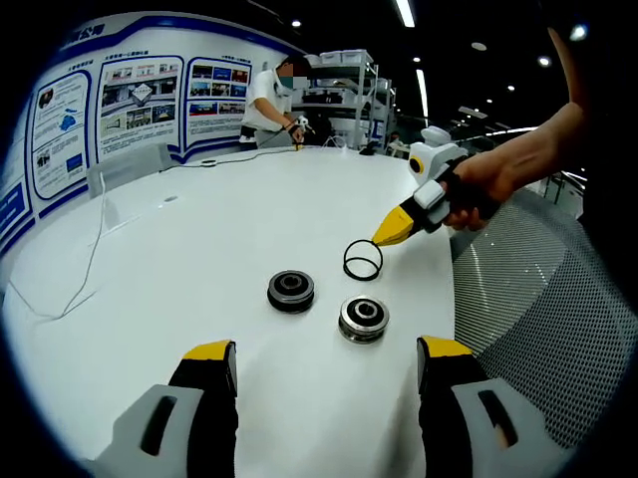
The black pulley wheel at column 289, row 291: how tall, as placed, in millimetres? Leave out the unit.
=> 22
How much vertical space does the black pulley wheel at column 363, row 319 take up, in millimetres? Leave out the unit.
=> 21
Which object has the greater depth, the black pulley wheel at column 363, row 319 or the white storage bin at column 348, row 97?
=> white storage bin
